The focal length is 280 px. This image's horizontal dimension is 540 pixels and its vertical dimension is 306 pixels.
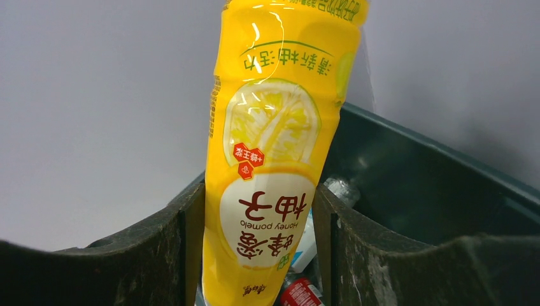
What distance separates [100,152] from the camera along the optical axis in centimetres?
43.5

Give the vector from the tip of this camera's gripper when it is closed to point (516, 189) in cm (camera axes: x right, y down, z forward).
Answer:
(20.0, 0.9, 6.7)

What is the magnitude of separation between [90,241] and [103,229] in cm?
4.8

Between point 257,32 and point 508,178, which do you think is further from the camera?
point 508,178

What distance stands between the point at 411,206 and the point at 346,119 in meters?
0.144

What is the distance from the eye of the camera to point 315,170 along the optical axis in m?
0.123

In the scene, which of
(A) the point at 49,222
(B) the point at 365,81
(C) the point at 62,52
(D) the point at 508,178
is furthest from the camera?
(A) the point at 49,222

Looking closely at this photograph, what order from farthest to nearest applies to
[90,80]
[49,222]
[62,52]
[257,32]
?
[49,222] → [90,80] → [62,52] → [257,32]

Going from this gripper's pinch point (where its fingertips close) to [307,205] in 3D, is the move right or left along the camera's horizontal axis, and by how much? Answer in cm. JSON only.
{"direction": "right", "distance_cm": 2.4}

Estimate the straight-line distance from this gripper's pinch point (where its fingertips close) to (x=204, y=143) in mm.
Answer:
351

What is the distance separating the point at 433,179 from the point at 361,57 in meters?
0.227

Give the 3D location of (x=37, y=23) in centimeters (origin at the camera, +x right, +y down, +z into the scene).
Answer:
(-26.6, -14.9, 31.0)

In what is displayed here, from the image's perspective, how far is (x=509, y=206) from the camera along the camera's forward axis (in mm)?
230

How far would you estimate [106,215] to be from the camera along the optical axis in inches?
20.84

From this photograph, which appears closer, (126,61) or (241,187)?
(241,187)

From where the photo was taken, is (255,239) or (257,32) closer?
(257,32)

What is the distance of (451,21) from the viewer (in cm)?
27.1

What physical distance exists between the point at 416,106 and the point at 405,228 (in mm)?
180

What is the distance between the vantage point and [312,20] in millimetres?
98

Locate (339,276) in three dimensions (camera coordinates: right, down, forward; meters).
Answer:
(0.021, 0.039, 0.087)

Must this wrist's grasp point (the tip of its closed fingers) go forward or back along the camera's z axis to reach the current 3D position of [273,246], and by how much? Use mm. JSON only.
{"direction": "back", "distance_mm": 18}

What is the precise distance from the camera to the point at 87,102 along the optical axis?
380 mm

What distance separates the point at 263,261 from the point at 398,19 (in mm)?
332

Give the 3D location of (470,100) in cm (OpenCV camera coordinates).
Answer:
(21.3, -5.9, 29.4)

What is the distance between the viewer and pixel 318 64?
4.13 inches

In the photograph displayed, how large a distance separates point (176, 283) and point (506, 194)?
0.862 ft

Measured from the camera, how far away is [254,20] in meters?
0.102
